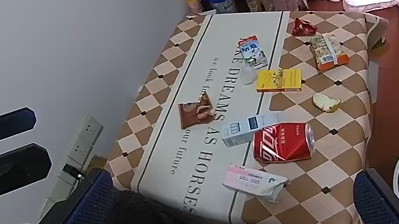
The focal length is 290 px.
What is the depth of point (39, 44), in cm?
78.7
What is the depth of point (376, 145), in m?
0.92
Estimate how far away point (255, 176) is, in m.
0.50
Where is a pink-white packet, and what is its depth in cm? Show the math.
Location: (256, 181)
Edge pixels: (225, 176), (281, 190)
Size in pixels = √((281 − 225)² + (190 − 176)²) = 58 px
True size ≈ 10.5 cm
Distance = focal length × true size ÷ size in pixels = 290 × 10.5 ÷ 58 = 52.5 cm
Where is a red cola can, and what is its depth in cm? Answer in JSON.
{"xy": [284, 142], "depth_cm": 51.4}
